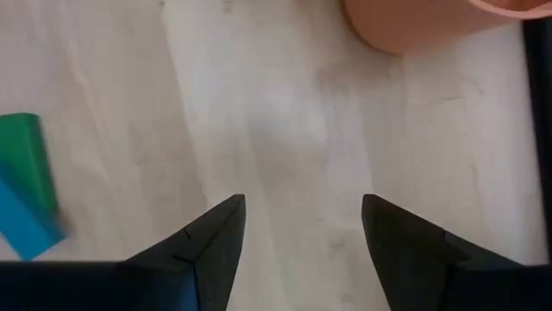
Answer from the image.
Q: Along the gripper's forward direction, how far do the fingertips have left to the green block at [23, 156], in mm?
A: 90
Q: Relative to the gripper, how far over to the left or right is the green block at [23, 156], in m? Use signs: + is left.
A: +0.194
